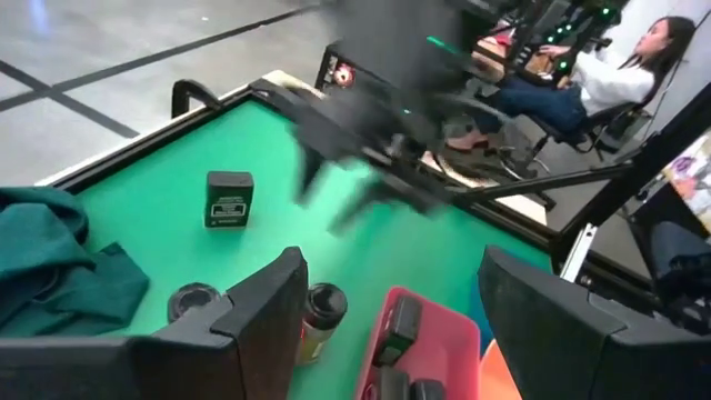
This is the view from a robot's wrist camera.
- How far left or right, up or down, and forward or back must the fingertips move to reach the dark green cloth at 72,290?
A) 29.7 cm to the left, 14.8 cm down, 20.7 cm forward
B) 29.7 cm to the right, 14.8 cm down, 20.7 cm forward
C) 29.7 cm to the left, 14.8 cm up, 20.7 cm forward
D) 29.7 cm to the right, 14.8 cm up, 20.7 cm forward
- A) 29.7 cm to the left, 14.8 cm down, 20.7 cm forward
